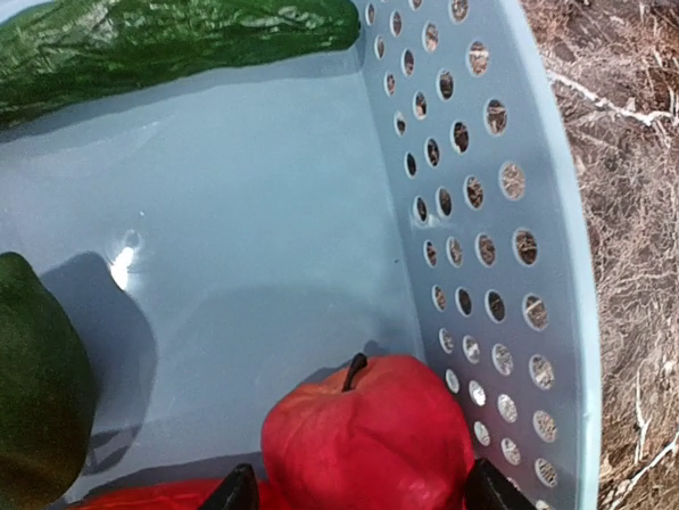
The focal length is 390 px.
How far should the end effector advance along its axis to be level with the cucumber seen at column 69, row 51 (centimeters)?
4.6 cm in the pointing direction.
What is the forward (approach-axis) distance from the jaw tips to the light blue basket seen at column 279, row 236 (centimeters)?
Roughly 6.6 cm.
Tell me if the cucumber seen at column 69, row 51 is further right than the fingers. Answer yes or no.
No
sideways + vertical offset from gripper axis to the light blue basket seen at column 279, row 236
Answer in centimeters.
Move the gripper 2.9 cm to the left and 4.5 cm up.
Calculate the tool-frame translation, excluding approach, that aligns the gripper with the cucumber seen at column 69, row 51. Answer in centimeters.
The in-plane displacement from the gripper axis to the cucumber seen at column 69, row 51 amounts to 9.4 cm to the left and 11.7 cm up.
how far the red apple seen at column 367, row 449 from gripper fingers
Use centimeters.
1.6 cm away.
